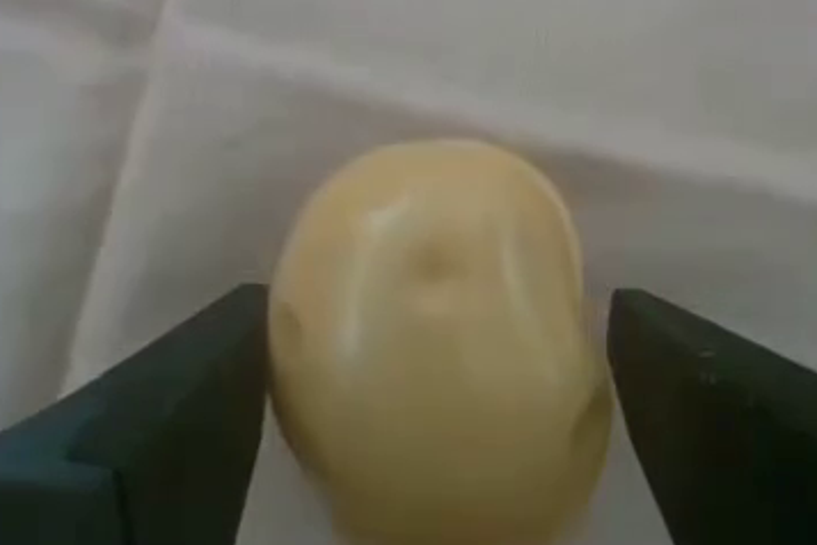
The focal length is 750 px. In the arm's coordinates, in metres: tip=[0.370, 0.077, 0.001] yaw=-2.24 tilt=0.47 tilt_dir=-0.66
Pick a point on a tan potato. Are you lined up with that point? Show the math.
Tan potato: at (433, 340)
Spot straight below the gripper: (437, 341)
Gap right in the picture: about -0.002 m
Gap up in the picture: about 0.001 m
Picture right, in the arm's axes = (cos(yaw), sin(yaw)) = (cos(-2.24), sin(-2.24)) = (-0.620, -0.784)
Picture up, in the arm's axes = (-sin(yaw), cos(yaw)) = (0.784, -0.620)
Move = gap right * picture right + gap up * picture up = -0.002 * (-0.620, -0.784) + 0.001 * (0.784, -0.620) = (0.002, 0.001) m
Goal = tip + move = (0.370, 0.077) + (0.002, 0.001) = (0.372, 0.078) m
Distance to move = sqrt(0.002^2 + 0.001^2) = 0.002 m
Lined up (within 0.02 m)? 0.002 < 0.02, so yes
